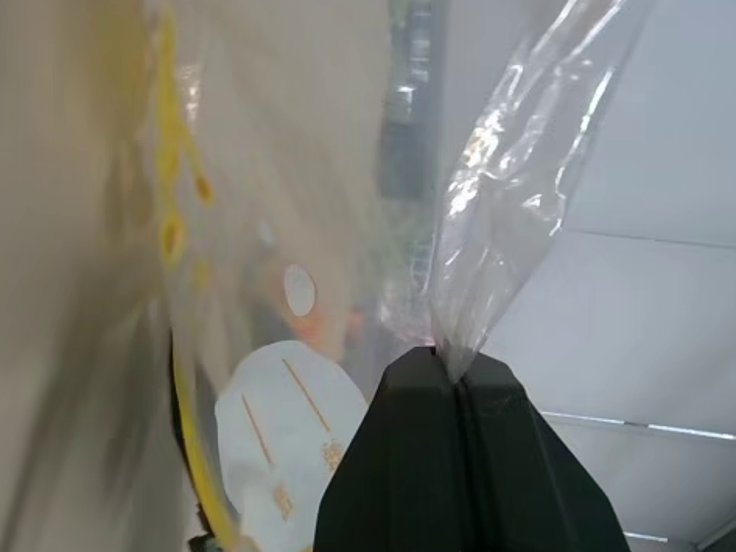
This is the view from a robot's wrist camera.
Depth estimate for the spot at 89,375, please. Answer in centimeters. 15.2 centimeters.
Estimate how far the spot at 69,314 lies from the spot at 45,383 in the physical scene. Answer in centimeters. That's roughly 1.7 centimeters.
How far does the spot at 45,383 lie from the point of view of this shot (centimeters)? I'd say 14.1 centimeters.
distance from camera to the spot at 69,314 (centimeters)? Looks like 14.4 centimeters.
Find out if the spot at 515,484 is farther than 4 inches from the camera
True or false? false
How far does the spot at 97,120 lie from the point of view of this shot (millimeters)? About 148 millimeters.
